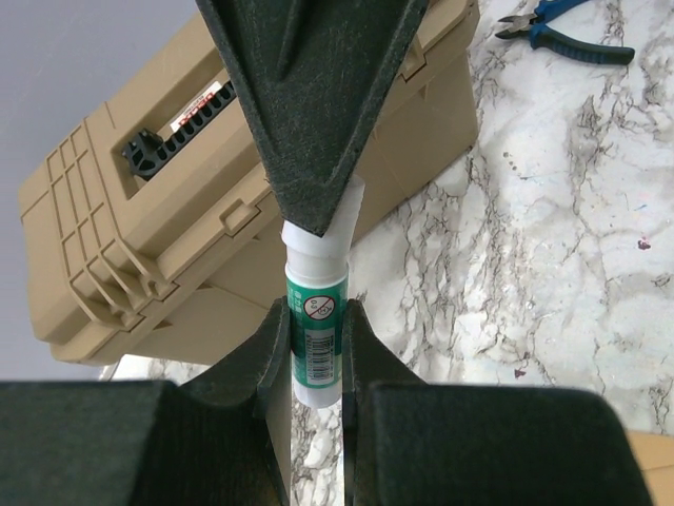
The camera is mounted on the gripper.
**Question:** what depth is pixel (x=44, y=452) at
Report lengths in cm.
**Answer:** About 3.0 centimeters.

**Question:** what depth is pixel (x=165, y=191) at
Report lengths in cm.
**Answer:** About 30.5 centimeters.

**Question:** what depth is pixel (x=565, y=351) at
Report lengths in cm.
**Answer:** About 34.8 centimeters.

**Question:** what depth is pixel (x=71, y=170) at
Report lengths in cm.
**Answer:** About 38.6 centimeters.

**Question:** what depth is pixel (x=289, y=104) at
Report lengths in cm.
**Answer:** About 9.3 centimeters.

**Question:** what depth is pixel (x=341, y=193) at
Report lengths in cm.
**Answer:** About 9.9 centimeters.

